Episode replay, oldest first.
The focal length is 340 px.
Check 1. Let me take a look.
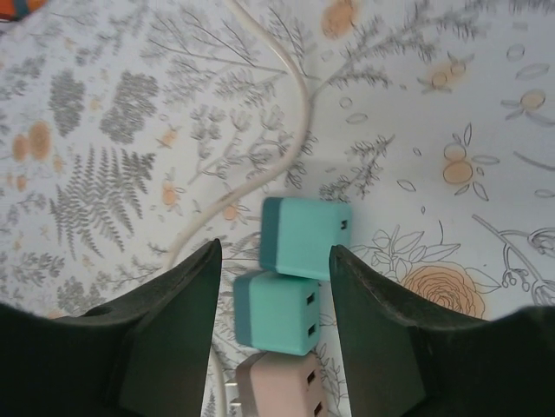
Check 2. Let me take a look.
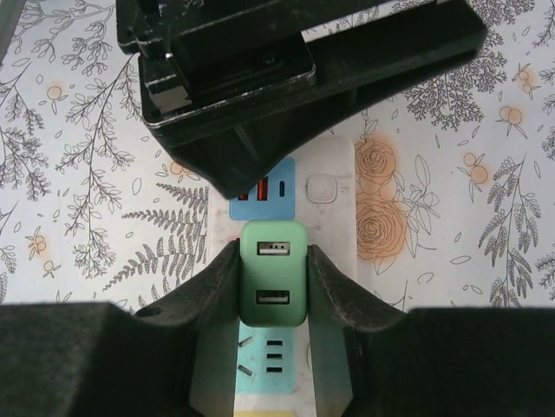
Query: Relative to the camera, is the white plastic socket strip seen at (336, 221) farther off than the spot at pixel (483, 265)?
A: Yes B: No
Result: B
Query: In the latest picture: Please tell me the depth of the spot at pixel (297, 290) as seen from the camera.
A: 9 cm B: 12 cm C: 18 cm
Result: B
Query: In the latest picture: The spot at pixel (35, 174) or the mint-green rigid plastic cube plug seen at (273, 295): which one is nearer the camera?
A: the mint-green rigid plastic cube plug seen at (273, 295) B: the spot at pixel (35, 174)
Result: A
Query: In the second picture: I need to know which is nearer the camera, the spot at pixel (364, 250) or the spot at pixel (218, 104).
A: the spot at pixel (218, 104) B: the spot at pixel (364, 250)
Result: A
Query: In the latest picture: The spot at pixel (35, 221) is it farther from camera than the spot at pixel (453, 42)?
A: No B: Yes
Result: B
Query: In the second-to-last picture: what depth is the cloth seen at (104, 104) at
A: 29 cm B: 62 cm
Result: A
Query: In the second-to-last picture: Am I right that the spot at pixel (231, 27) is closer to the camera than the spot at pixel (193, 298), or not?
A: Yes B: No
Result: B
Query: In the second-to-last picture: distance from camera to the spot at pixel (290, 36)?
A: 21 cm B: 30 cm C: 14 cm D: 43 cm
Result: A
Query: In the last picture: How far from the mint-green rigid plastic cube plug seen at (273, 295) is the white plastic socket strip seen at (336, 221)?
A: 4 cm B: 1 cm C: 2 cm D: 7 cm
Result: D
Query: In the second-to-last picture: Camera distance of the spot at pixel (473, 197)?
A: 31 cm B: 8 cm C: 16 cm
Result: C
